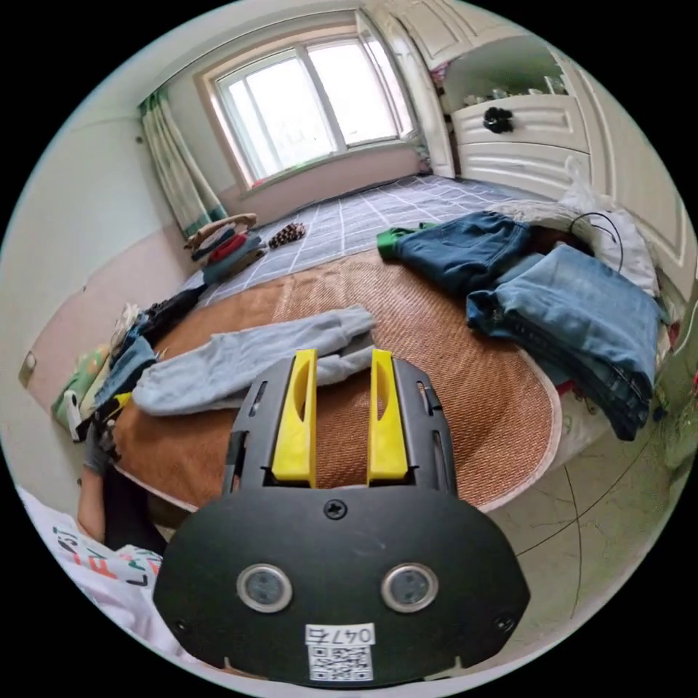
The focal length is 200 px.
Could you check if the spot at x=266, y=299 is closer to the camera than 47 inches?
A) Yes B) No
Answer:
A) Yes
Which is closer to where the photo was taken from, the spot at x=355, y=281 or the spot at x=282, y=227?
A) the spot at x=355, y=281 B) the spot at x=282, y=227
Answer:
A) the spot at x=355, y=281
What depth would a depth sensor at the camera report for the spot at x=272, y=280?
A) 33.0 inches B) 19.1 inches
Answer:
A) 33.0 inches
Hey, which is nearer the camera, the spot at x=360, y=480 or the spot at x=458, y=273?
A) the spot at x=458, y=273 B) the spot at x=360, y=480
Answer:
B) the spot at x=360, y=480
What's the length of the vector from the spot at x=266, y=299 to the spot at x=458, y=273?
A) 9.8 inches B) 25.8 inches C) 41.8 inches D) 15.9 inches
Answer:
B) 25.8 inches
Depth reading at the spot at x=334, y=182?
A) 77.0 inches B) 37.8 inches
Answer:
A) 77.0 inches
